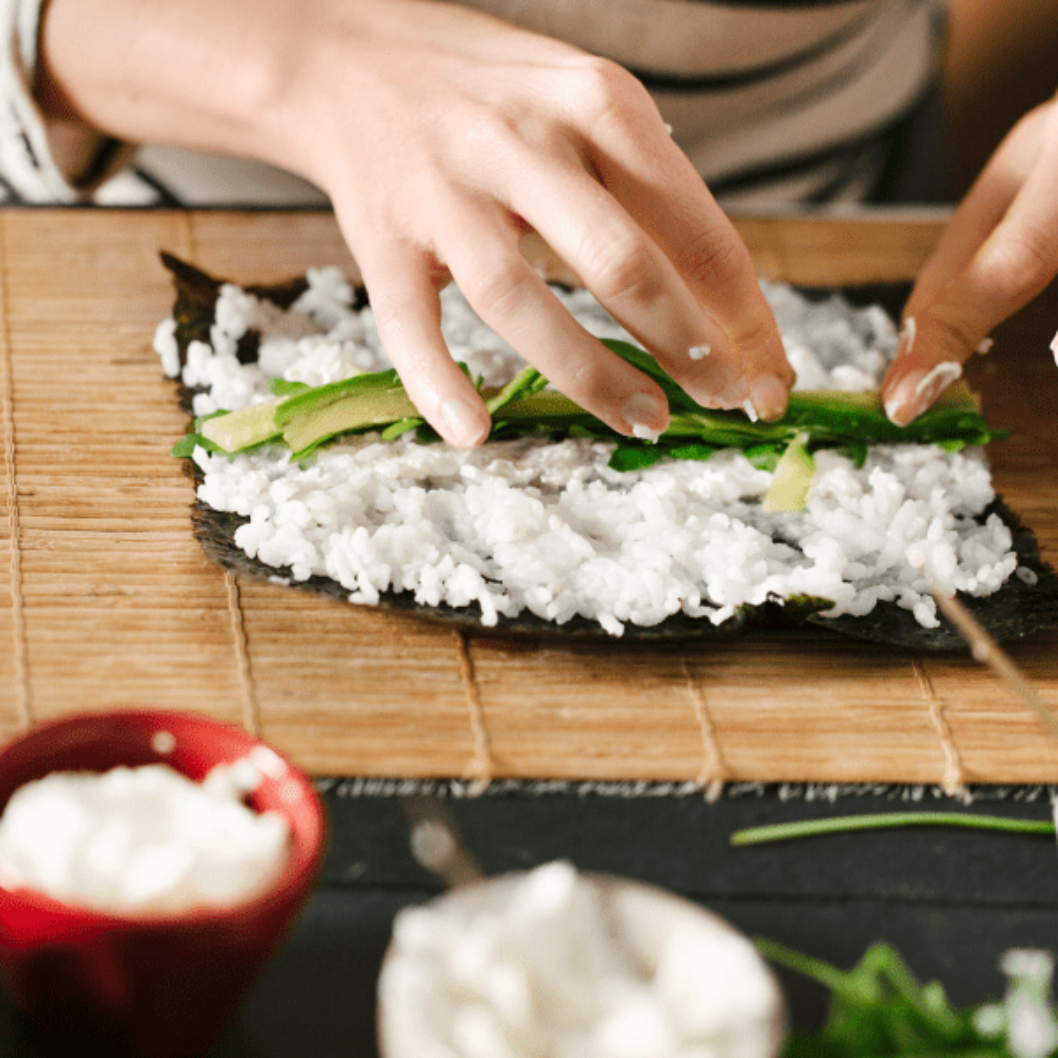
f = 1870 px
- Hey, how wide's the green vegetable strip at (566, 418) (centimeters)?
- 2.8 cm
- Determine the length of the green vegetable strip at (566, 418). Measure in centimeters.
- 18.5 cm
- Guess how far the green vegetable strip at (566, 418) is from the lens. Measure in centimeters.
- 44.1 cm
